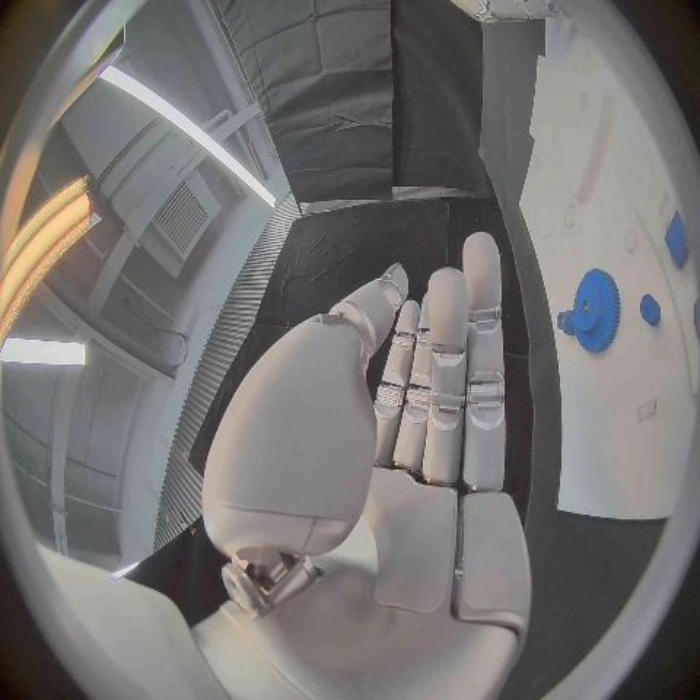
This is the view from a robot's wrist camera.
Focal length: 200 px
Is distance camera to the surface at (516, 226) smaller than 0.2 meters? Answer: Nope
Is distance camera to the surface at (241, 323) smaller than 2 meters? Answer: Yep
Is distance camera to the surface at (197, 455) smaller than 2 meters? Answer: Yep
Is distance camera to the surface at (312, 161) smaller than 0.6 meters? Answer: Nope
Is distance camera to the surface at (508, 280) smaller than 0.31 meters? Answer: Nope
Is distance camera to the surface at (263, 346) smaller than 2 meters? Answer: Yep
